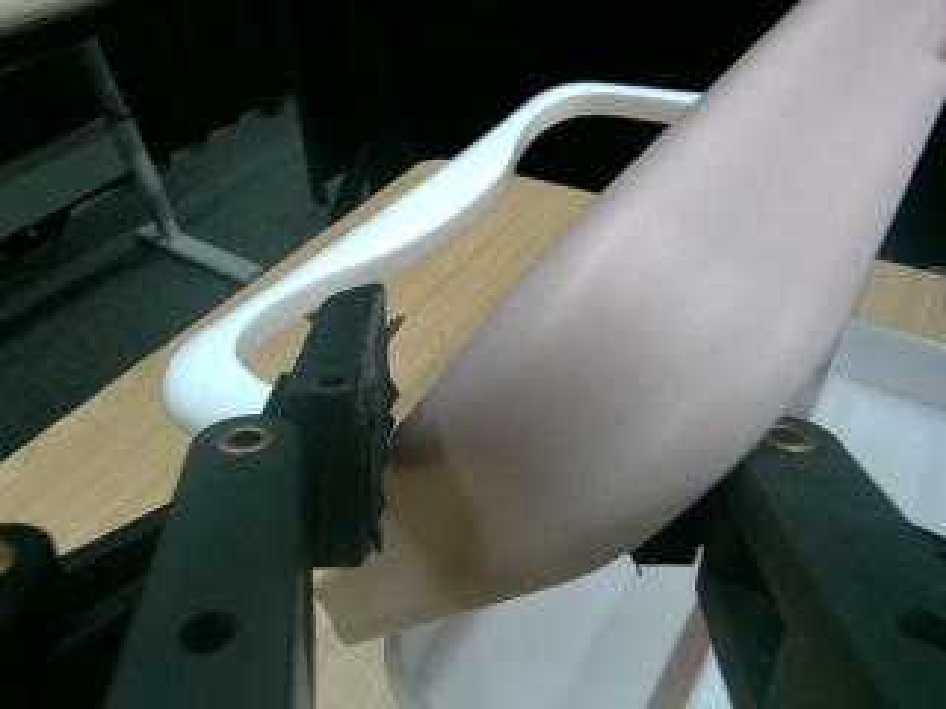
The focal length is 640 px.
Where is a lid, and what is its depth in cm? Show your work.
Pixel: (640, 293)
Opposite edges: (575, 222), (774, 420)
Apparent span = √((774 - 575)² + (420 - 222)²) = 281 px
Real span ≈ 3.2 cm
Distance from the camera = focal length · real span / apparent span = 640 · 3.2 / 281 = 7.3 cm
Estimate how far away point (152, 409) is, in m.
0.446
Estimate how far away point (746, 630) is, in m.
0.073
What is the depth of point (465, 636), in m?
0.202
